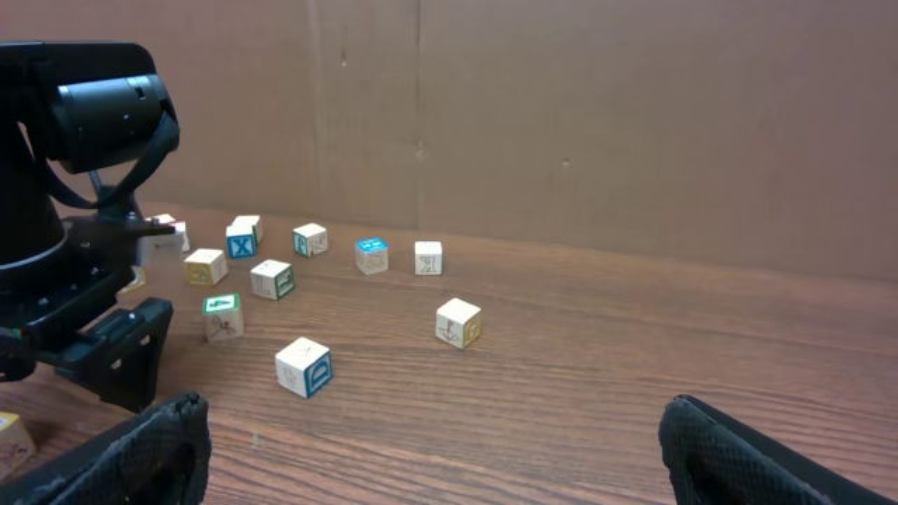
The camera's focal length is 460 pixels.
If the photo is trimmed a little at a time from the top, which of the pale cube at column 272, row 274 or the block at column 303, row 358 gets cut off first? the pale cube
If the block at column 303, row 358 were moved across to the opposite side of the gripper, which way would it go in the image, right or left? right
